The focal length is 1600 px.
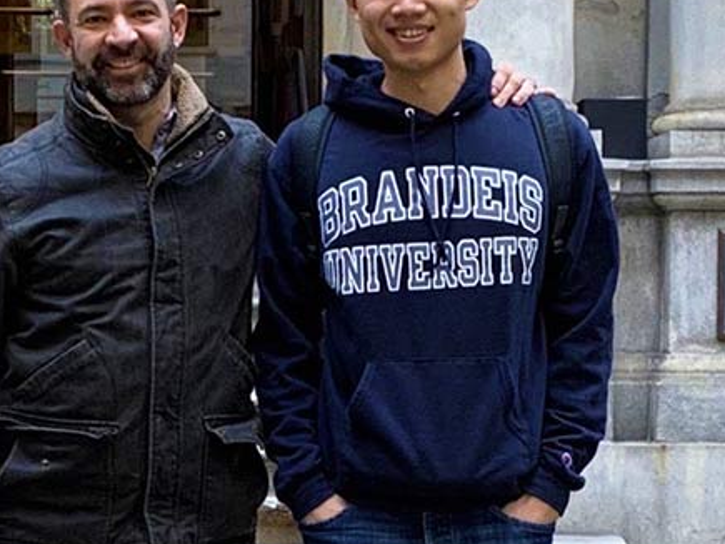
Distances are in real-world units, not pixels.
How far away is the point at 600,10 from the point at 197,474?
5.46m

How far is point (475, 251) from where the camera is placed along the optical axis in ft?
9.50

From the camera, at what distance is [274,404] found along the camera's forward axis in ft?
9.91

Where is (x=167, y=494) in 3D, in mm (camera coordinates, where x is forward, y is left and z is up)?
(2936, 357, -407)

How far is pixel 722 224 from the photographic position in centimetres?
746

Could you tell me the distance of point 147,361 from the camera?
114 inches

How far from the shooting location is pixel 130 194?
2907mm

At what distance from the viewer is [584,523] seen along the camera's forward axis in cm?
730

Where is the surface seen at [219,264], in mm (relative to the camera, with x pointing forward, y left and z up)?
(2980, 267, 14)

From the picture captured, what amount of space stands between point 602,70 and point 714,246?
109 cm

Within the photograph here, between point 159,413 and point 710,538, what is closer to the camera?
point 159,413

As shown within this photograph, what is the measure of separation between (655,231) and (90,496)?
202 inches

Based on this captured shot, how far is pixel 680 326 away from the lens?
750 cm

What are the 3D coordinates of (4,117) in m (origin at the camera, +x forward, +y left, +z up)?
(14.25, 3.22, 1.38)

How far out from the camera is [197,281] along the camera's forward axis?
9.64 ft

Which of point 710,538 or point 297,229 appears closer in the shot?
point 297,229

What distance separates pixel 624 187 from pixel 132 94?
496 cm

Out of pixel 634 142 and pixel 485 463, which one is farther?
pixel 634 142

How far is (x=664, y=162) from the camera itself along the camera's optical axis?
7.41 metres

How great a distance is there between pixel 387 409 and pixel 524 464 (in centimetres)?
27

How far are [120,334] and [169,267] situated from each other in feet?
0.49
